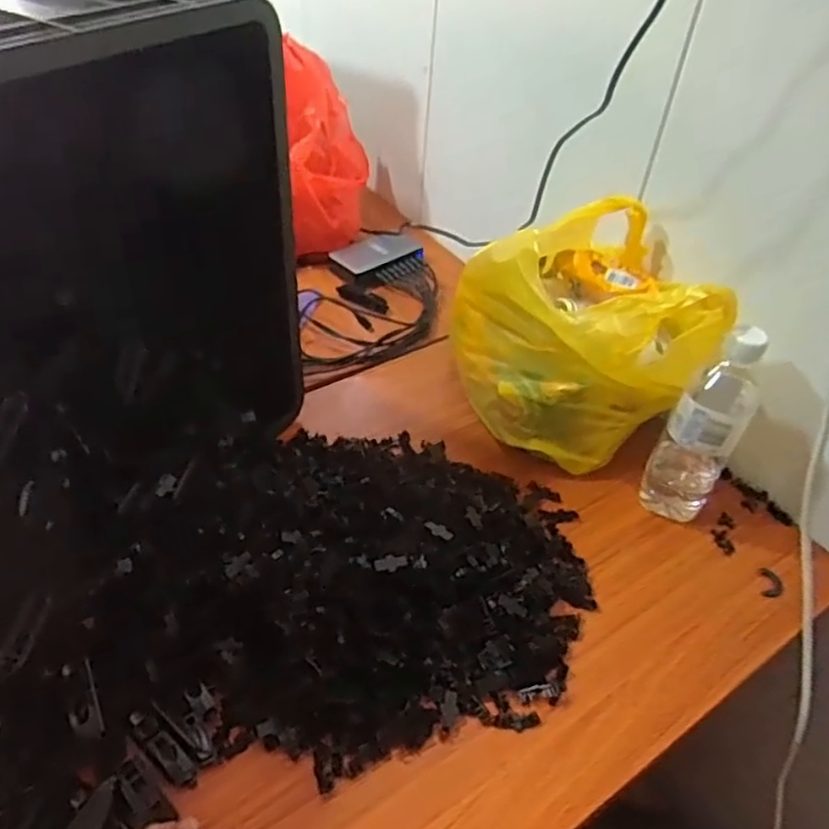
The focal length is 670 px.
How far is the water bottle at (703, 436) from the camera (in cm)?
61.3
